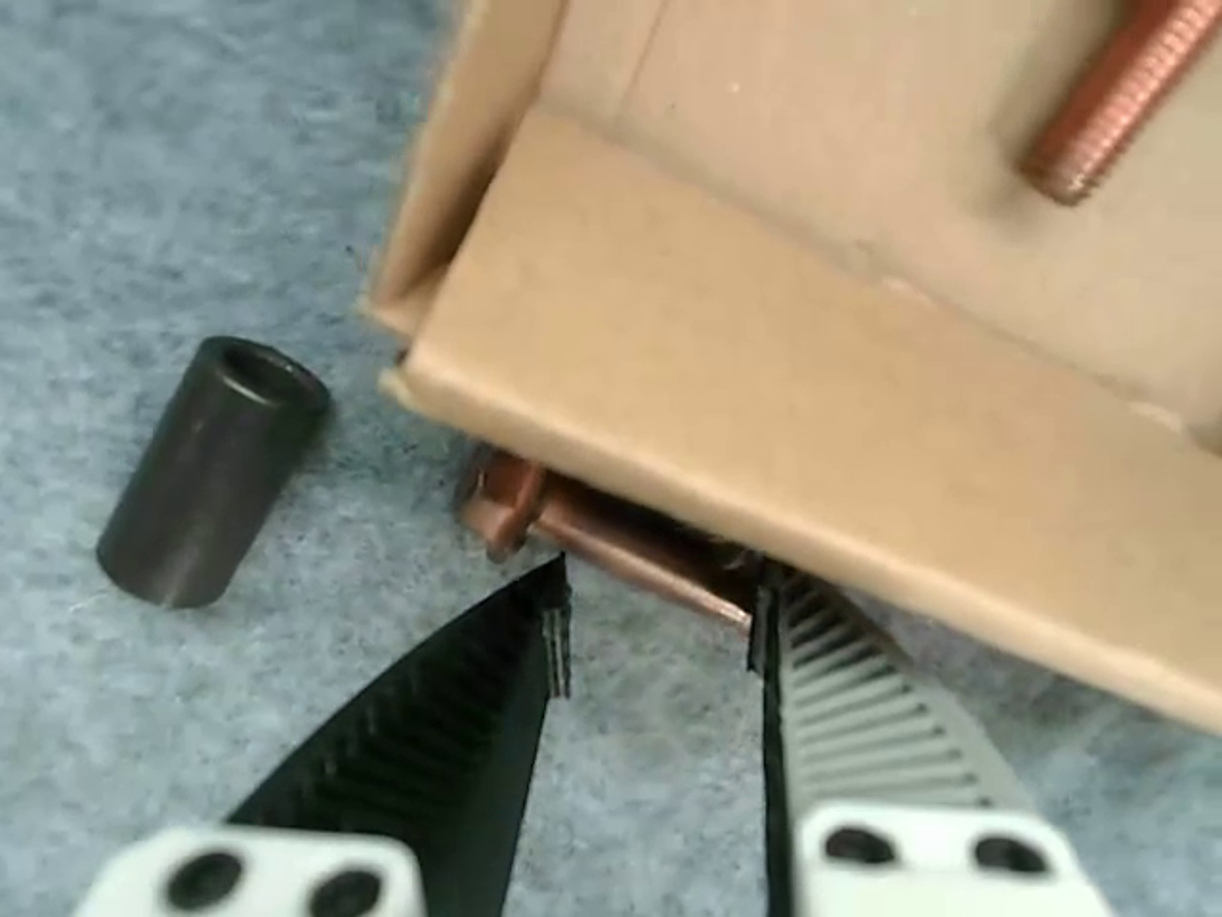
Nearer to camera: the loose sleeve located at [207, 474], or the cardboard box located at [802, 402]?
The cardboard box
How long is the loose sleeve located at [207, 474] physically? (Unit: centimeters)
Approximately 3.7 centimeters
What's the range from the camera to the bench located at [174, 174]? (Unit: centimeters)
Approximately 11.1 centimeters
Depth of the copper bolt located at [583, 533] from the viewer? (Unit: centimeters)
Approximately 12.2 centimeters
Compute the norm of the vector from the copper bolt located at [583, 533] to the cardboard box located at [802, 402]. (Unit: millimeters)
Approximately 48 millimeters
